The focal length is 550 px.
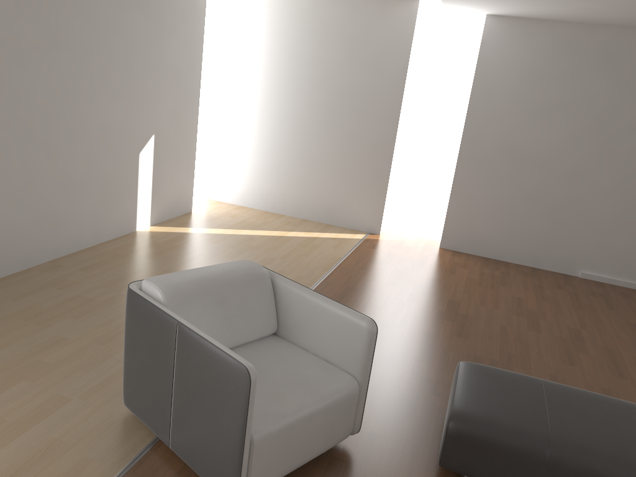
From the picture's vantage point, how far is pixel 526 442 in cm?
234

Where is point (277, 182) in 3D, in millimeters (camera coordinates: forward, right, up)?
(6744, -491, 688)

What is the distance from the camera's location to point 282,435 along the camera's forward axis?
85.6 inches

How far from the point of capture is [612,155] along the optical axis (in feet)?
18.2

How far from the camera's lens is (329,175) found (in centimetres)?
652

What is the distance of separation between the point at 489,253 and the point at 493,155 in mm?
1087

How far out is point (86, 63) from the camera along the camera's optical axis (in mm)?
4328

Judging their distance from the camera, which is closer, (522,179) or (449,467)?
(449,467)

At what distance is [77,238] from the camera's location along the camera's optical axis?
15.2ft

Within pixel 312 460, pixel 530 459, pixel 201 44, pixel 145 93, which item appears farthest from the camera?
pixel 201 44

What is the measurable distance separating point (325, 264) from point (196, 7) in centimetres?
294

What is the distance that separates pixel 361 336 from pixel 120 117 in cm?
340

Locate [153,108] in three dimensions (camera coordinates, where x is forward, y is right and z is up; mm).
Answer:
(5274, -1579, 1246)

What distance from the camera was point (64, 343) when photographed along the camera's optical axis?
3.21 m

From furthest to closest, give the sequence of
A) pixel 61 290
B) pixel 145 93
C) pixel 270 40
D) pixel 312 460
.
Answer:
pixel 270 40
pixel 145 93
pixel 61 290
pixel 312 460

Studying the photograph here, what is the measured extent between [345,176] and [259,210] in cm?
119

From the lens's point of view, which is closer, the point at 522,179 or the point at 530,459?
the point at 530,459

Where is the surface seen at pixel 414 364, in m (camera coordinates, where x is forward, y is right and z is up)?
(3.52, 0.62, -0.81)

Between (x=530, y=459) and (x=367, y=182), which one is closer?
(x=530, y=459)

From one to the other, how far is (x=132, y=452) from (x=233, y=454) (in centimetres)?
62

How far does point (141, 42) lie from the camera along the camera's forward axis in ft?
16.1

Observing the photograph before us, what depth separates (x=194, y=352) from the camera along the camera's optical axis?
2.16 m

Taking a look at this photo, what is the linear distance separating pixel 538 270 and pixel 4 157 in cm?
510
